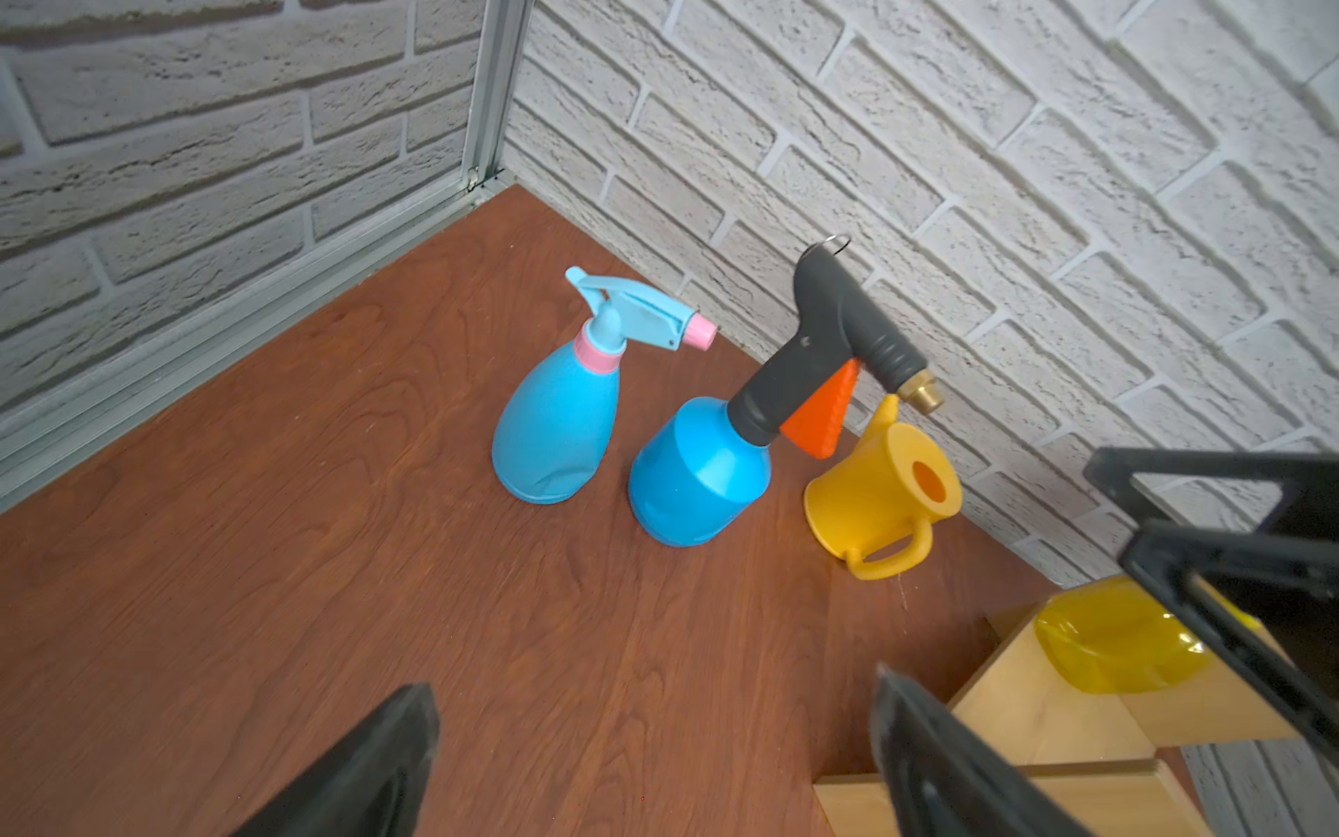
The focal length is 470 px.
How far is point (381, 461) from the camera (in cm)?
34.0
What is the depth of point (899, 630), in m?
0.493
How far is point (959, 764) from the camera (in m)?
0.069
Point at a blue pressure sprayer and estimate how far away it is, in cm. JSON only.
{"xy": [555, 425], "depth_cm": 31.4}
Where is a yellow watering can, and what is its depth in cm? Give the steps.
Position in the image: (890, 489)
Edge pixels: (835, 555), (935, 444)
Span in pixels = √((935 - 835)² + (555 - 444)²) = 149 px
Actual span ≈ 14.4 cm
Depth = focal length · actual span / span in pixels = 470 · 14.4 / 149 = 45.4 cm
